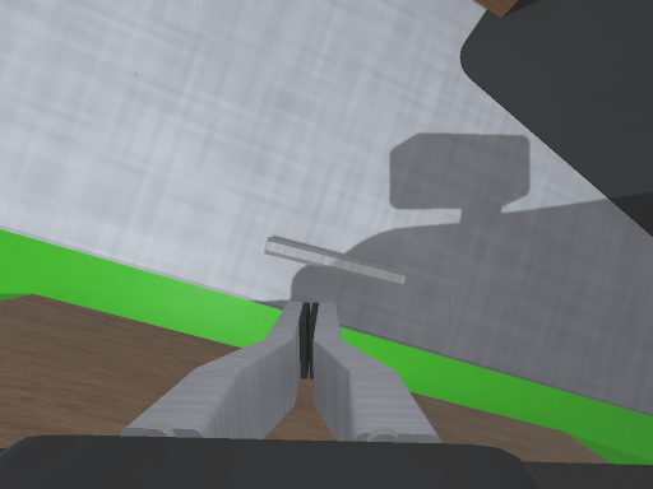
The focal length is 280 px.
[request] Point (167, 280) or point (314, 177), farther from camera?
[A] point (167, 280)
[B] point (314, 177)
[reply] [A]
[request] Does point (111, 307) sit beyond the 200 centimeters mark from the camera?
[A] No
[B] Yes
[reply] [A]
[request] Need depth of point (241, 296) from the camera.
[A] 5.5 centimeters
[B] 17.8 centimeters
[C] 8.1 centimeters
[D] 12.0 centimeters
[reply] [D]
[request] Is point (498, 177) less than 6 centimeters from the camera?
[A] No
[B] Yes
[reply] [A]
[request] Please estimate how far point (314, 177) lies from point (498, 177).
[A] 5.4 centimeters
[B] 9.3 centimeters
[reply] [B]
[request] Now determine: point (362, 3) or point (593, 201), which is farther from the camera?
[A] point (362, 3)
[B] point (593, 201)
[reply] [B]
